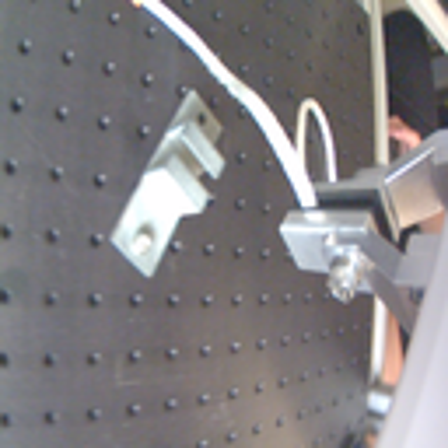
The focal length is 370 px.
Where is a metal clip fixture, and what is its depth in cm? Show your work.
Position in the image: (169, 190)
Endpoints: (148, 172), (203, 202)
Span in pixels = √((203 − 148)² + (202 − 172)²) = 63 px
True span ≈ 3.4 cm
Distance from the camera = focal length × true span / span in pixels = 370 × 3.4 / 63 = 20.0 cm
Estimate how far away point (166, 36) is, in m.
0.225
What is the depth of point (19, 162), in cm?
17.3
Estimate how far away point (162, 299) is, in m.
0.220
